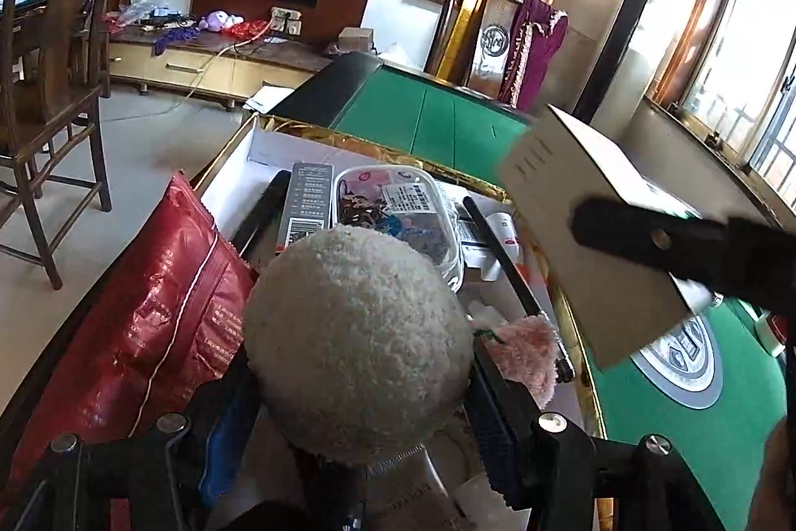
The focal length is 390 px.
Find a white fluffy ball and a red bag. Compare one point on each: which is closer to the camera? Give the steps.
White fluffy ball: at (358, 341), depth ≈ 8.5 cm
Red bag: at (162, 330), depth ≈ 11.2 cm
Compare the depths: 8.5 < 11.2
Closer to the camera: white fluffy ball
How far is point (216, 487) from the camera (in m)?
0.066
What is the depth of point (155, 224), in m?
0.129
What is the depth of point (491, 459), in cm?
7.6
